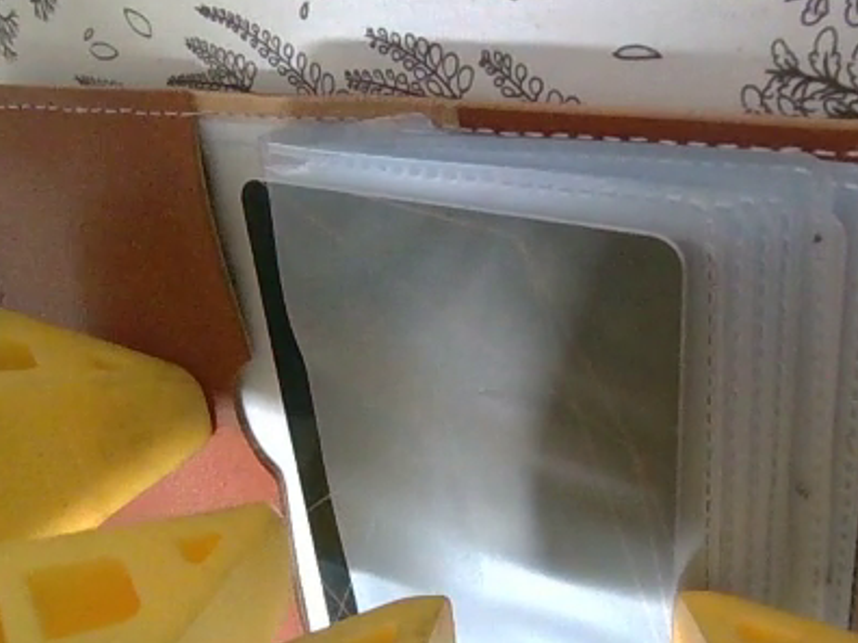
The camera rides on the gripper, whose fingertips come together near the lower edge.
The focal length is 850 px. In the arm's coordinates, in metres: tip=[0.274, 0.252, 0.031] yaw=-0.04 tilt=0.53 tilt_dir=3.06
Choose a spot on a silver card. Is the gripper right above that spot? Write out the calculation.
Silver card: at (484, 418)
Going straight down, the gripper lands at: (585, 603)
Gap right in the image: about -0.012 m
Gap up in the image: about 0.023 m
Image right, in the arm's axes = (cos(yaw), sin(yaw)) = (cos(-0.04), sin(-0.04)) = (0.999, -0.040)
Image up, in the arm's axes = (-sin(yaw), cos(yaw)) = (0.040, 0.999)
Move = gap right * image right + gap up * image up = -0.012 * (0.999, -0.040) + 0.023 * (0.040, 0.999) = (-0.011, 0.023) m
Goal = tip + move = (0.274, 0.252) + (-0.011, 0.023) = (0.263, 0.275) m
Distance to move = sqrt((-0.011)^2 + 0.023^2) = 0.025 m
Lined up (within 0.02 m)? 0.025 >= 0.02, so no
